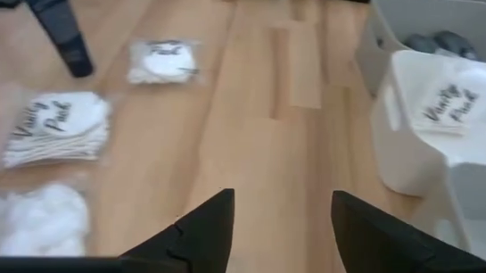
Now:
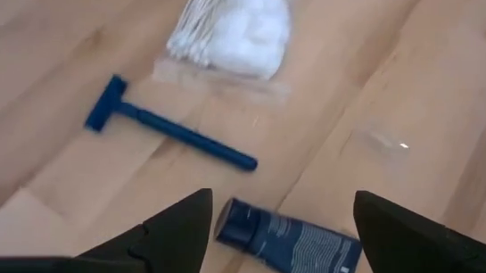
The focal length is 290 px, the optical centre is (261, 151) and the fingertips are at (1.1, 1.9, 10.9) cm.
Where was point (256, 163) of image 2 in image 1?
out of view
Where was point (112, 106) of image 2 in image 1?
out of view
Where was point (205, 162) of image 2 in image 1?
out of view
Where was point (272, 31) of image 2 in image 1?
[63, 230]
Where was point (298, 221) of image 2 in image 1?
out of view
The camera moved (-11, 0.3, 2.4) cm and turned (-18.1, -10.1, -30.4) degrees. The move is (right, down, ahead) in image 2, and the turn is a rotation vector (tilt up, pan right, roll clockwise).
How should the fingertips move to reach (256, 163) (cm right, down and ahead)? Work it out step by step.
Match in image 1: out of view, so can't triangulate
Estimated depth ≈ 20.0 cm
Right of the camera = (x - centre x) * depth / focal length = (256 - 261) * 20.0 / 290 = -0.3 cm
Down from the camera = (y - centre y) * depth / focal length = (163 - 151) * 20.0 / 290 = 0.8 cm
From the fingertips = (right, down, depth) - fingertips = (-0.3, 0.8, 20.0) - (1.1, 1.9, 10.9) = (-1.4, -1.1, 9.1) cm
Is that point where the fingertips would close? no
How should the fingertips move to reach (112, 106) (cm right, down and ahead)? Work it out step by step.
Match in image 1: out of view, so can't triangulate
Estimated depth ≈ 18.9 cm
Right of the camera = (x - centre x) * depth / focal length = (112 - 261) * 18.9 / 290 = -9.7 cm
Down from the camera = (y - centre y) * depth / focal length = (106 - 151) * 18.9 / 290 = -2.9 cm
From the fingertips = (right, down, depth) - fingertips = (-9.7, -2.9, 18.9) - (1.1, 1.9, 10.9) = (-10.8, -4.8, 8.0) cm
Is that point where the fingertips would close? no
